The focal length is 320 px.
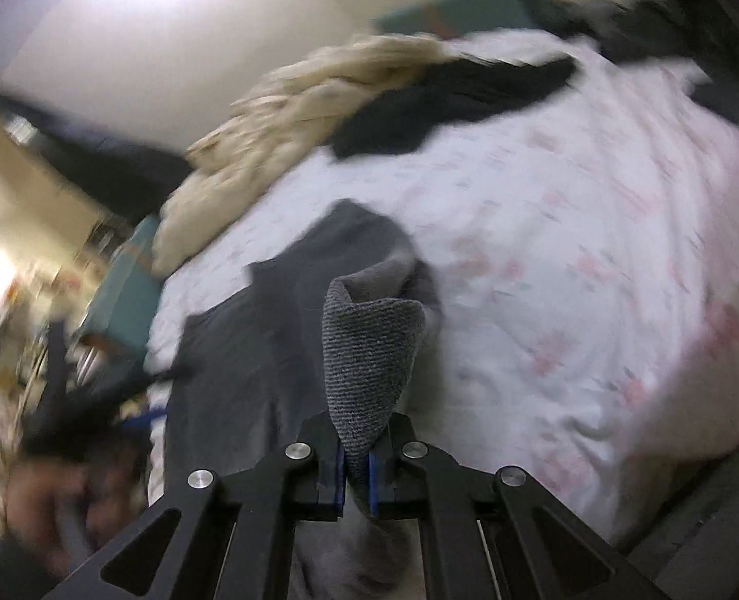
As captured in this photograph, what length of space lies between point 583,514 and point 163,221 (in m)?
1.134

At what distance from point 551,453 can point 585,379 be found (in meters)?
0.050

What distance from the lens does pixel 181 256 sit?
0.895 meters

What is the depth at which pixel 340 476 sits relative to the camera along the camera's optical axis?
75mm

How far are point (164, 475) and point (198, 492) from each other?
421 mm

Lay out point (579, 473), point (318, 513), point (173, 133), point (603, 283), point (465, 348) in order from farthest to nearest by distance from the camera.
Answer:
1. point (173, 133)
2. point (465, 348)
3. point (603, 283)
4. point (579, 473)
5. point (318, 513)

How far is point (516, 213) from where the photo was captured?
0.898 feet

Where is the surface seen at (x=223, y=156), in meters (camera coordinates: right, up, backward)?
(-0.469, 0.471, -0.887)

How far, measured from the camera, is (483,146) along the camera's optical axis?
0.372 meters

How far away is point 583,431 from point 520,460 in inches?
1.70

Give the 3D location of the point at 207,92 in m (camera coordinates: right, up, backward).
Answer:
(-0.829, 1.092, -1.245)

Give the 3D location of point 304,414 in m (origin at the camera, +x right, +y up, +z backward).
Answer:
(-0.055, -0.099, -0.259)

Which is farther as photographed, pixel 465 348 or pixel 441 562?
pixel 465 348

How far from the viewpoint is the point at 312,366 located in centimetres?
29.2

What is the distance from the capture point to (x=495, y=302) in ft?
0.795

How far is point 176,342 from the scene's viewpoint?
22.50 inches

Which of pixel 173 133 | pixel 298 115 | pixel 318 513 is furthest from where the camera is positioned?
pixel 173 133

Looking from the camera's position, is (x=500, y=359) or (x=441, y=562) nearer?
(x=441, y=562)

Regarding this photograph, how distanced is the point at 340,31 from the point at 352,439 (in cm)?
198.6

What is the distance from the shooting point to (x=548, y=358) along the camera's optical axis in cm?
19.0

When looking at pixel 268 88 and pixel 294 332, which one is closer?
pixel 294 332

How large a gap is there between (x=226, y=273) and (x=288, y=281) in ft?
1.003

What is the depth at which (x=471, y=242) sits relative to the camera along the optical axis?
0.292 meters
